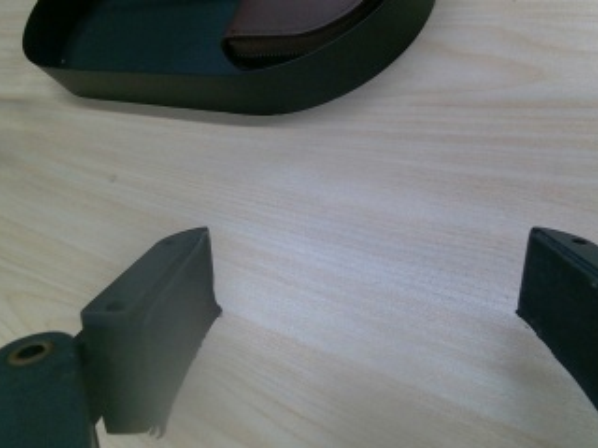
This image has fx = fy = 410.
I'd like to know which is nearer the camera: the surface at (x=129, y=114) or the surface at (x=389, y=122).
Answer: surface at (x=389, y=122)
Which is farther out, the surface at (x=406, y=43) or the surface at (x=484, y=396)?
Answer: surface at (x=406, y=43)
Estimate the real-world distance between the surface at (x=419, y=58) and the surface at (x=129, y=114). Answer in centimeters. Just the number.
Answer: 17.6
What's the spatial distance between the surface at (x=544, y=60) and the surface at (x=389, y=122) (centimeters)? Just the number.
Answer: 6.7
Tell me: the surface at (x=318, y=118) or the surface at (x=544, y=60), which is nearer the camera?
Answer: surface at (x=544, y=60)
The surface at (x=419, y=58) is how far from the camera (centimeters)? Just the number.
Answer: 18.6
